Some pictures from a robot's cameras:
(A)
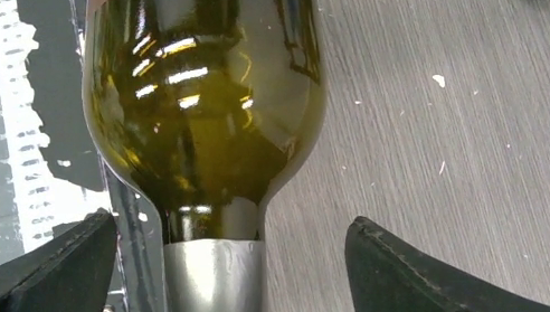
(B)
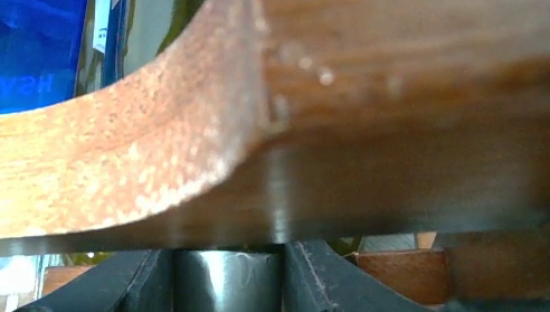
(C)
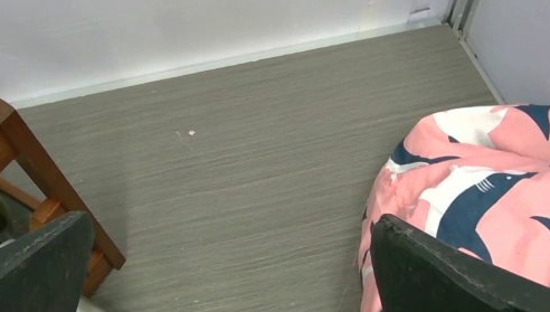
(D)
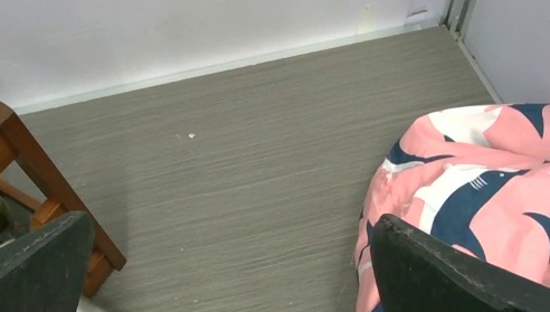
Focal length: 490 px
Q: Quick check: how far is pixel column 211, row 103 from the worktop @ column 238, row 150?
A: 9.3 cm
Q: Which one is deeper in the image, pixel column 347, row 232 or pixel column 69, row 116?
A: pixel column 69, row 116
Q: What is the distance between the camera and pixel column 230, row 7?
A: 65.8 cm
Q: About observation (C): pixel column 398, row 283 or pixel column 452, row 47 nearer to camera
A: pixel column 398, row 283
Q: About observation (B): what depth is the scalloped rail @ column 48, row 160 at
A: 7.2 cm
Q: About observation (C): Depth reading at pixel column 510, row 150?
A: 50.3 cm
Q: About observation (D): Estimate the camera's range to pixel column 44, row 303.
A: 11.1 cm
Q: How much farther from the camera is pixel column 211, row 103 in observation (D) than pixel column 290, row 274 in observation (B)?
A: 55.2 cm
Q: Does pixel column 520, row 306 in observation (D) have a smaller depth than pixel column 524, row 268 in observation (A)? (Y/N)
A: Y
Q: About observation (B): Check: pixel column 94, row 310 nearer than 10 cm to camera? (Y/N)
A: Y
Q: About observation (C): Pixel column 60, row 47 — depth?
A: 63.8 cm
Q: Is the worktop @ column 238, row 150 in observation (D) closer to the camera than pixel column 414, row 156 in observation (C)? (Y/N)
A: N
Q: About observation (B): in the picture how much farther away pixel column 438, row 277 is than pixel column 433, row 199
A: 5.9 cm
